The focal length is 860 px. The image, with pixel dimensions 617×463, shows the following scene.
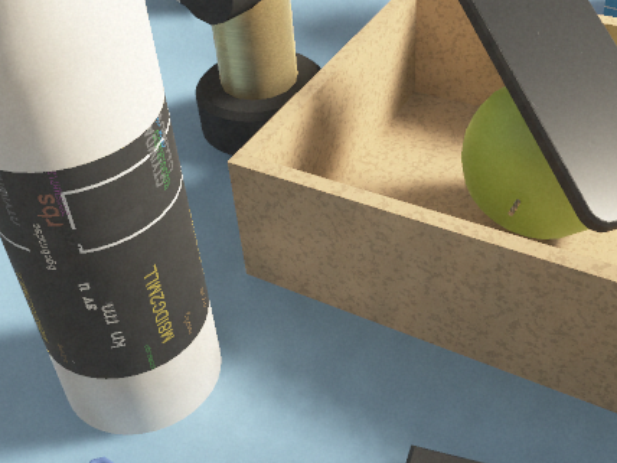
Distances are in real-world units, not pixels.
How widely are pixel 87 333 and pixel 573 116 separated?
0.758 feet

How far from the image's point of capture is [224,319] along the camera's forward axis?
435mm

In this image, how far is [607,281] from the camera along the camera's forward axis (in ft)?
1.101

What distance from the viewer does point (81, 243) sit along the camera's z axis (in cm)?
30.9

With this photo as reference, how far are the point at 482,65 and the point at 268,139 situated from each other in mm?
178

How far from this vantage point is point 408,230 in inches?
14.73

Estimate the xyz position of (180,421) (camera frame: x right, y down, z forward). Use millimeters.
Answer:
(-58, 86, 390)

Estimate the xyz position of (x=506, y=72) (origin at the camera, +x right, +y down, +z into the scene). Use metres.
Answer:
(0.089, -0.072, 0.392)

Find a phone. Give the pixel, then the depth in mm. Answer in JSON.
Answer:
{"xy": [577, 95], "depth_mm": 396}

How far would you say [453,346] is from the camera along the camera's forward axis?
40.7 centimetres

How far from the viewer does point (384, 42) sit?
0.505 meters

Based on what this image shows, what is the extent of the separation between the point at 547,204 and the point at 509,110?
0.157ft

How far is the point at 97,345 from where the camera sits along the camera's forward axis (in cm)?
34.6

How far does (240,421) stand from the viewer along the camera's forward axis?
388 millimetres
